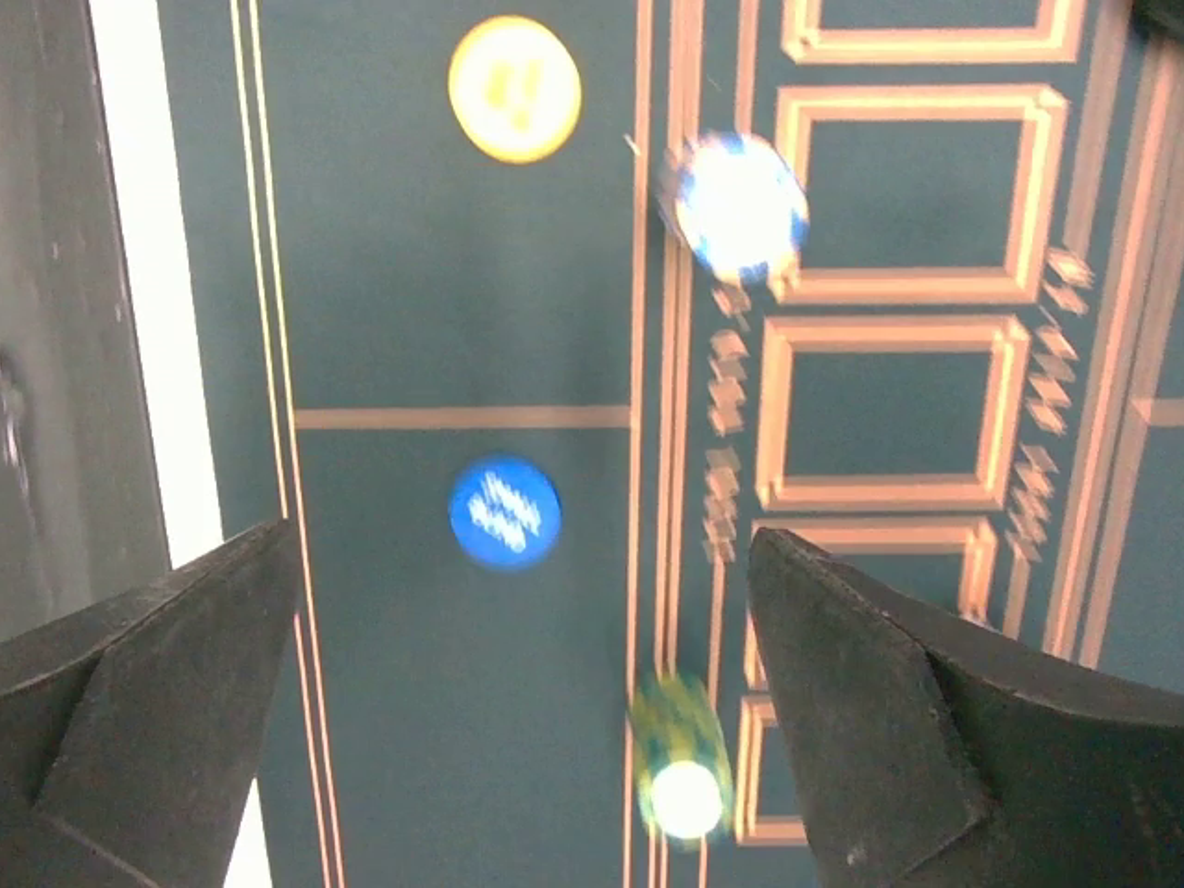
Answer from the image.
Question: Distance of the blue button disc at (502, 494) relative to the blue-white chip at (737, 213)? Measure in centimetres. Leave out the unit.
Answer: 16

Question: Width of the blue button disc at (502, 494) please. Measure in centimetres. Leave out the unit.
Answer: 5

Question: What depth does the camera see the blue button disc at (502, 494) at? Measure in centimetres. Leave out the unit.
Answer: 36

